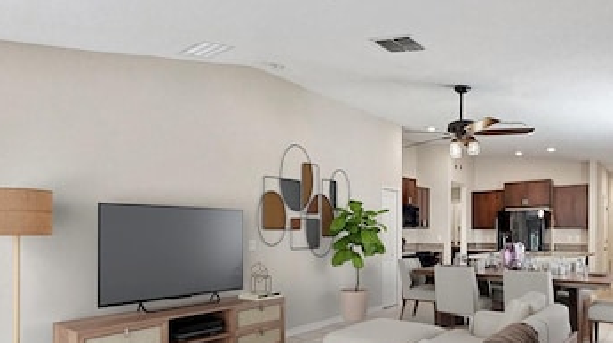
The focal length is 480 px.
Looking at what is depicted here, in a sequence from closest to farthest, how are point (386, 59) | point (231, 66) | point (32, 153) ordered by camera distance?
point (32, 153)
point (386, 59)
point (231, 66)

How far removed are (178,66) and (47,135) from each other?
1.49m

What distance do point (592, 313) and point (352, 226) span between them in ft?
8.76

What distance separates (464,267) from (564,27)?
289 centimetres

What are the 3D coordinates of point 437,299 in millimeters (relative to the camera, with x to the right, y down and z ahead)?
(1518, 1517, 5578)

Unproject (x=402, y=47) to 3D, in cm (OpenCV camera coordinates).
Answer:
(72, -94, 393)

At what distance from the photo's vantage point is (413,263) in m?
6.53

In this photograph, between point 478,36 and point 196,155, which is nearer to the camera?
point 478,36

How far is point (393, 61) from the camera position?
437 centimetres

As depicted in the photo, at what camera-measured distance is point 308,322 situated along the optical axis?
570cm

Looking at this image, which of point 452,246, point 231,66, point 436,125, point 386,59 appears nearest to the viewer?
point 386,59

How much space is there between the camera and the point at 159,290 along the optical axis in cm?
379

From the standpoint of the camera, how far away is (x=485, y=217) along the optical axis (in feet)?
35.1

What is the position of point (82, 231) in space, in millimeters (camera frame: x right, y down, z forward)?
(-1780, 481, 3593)

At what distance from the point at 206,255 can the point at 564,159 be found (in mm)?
8085

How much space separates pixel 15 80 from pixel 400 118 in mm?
5040

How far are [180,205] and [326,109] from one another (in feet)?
8.88

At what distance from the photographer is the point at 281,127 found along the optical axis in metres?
5.66

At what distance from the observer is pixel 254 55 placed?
4.34 m

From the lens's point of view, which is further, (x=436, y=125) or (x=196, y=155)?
(x=436, y=125)

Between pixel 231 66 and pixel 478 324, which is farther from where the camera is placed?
pixel 231 66

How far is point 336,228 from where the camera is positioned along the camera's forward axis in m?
5.93

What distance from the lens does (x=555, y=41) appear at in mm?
3495
